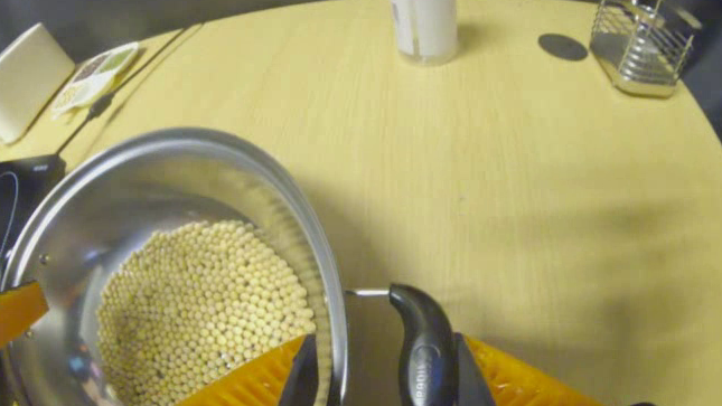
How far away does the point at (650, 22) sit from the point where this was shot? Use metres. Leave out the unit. 0.196
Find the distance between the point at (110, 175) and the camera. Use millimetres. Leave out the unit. 203
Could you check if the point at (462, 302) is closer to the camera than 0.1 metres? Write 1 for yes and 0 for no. 0
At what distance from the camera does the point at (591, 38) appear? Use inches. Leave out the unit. 11.5
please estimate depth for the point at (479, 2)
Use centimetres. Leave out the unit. 38.7
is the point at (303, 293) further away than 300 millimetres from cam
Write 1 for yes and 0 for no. 0
